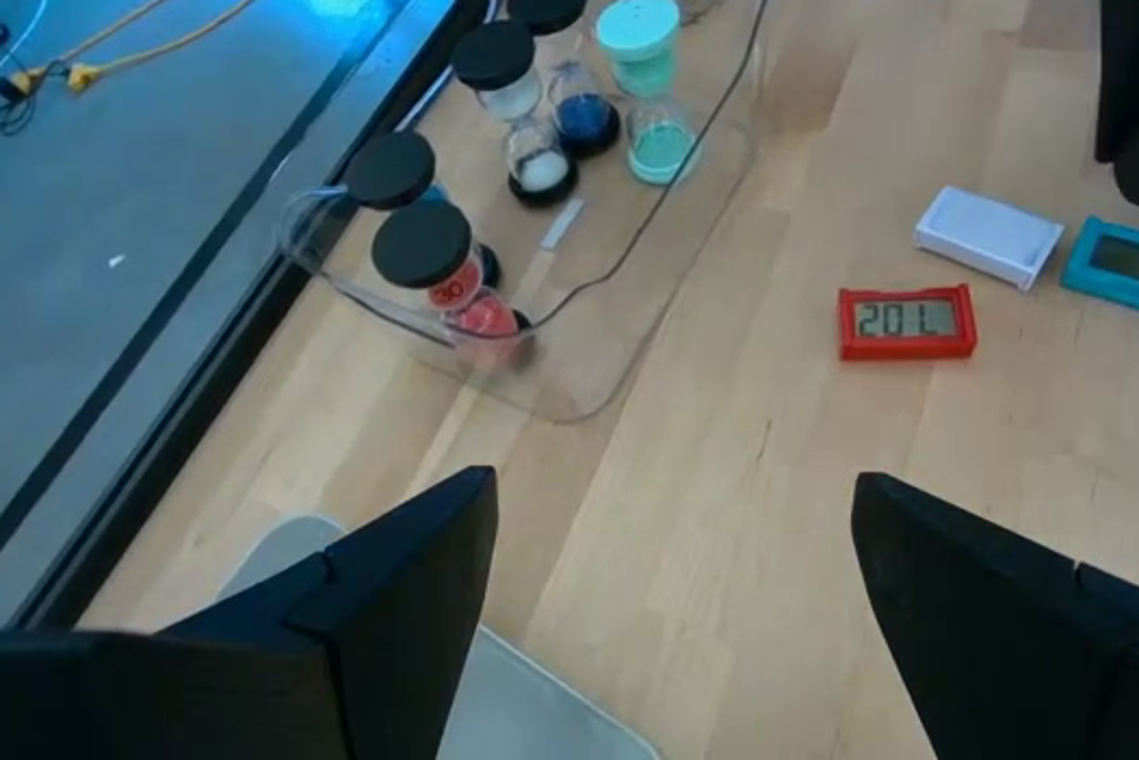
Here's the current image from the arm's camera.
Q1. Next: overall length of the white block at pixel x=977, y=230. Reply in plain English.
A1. Around 2.4 inches long.

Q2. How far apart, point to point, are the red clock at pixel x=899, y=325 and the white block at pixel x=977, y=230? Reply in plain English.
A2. My estimate is 2.7 inches.

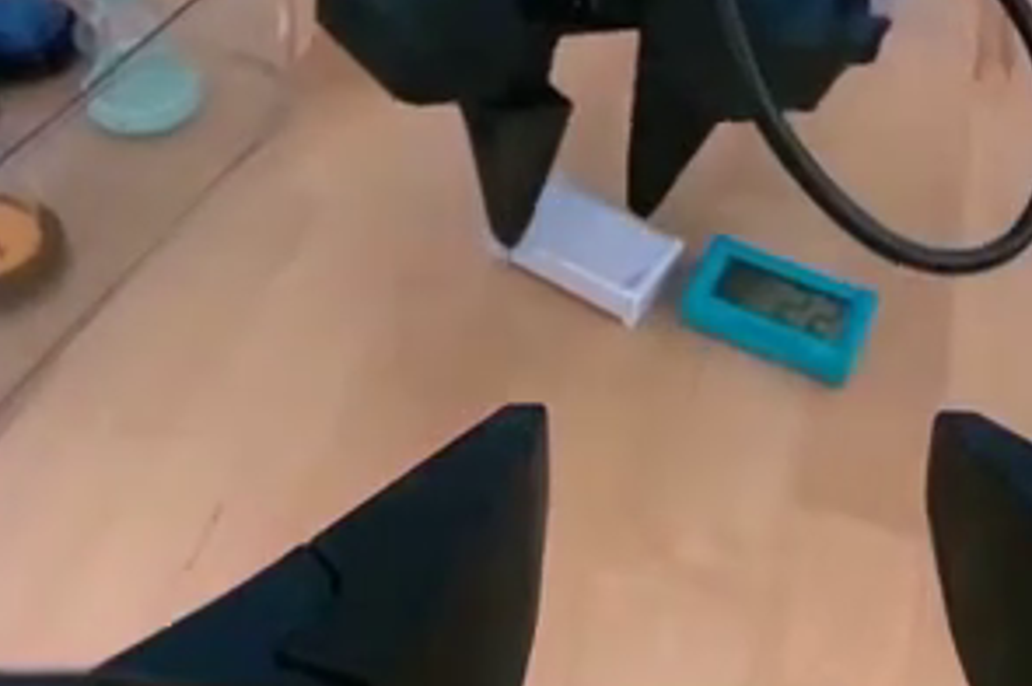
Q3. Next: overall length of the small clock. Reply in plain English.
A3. Around 2.4 inches long.

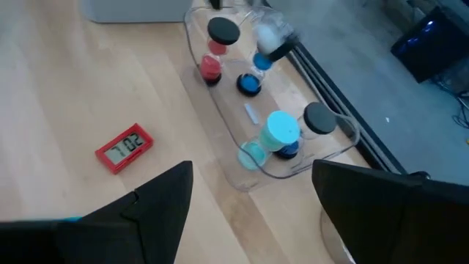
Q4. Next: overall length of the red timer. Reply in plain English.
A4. Around 2.4 inches long.

